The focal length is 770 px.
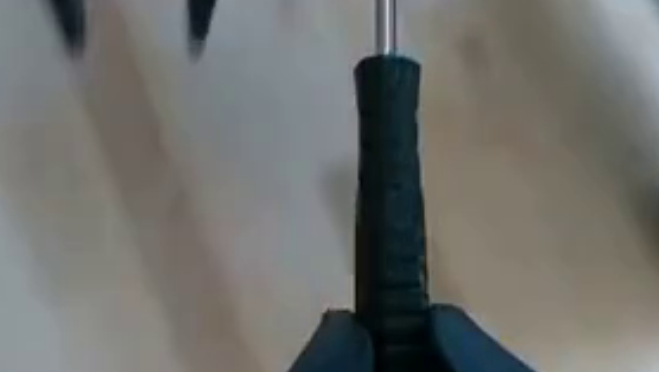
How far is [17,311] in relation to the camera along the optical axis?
28.8cm

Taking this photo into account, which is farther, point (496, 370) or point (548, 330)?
point (548, 330)

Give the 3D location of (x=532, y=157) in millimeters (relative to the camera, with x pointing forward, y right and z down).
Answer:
(395, 104, -14)

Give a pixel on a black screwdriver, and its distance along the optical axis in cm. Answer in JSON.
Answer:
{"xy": [387, 188], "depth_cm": 11.1}

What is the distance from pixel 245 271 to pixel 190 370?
47mm

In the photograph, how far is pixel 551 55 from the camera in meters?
0.423

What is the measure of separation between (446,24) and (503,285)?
0.140m

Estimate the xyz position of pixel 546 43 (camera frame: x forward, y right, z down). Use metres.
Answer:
(0.425, 0.119, -0.078)

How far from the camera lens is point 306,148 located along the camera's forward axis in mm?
353

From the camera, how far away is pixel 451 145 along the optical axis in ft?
1.248

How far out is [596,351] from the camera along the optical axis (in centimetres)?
36.9

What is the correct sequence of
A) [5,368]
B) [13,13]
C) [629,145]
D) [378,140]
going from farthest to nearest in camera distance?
[629,145], [13,13], [5,368], [378,140]

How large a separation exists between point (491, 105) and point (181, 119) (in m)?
0.161

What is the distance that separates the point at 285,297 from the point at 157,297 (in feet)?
0.177

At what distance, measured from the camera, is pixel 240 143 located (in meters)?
0.342

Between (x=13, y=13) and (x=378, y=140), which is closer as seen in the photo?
(x=378, y=140)

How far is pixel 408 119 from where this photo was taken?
0.118 meters

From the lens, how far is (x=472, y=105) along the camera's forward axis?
39.3 centimetres
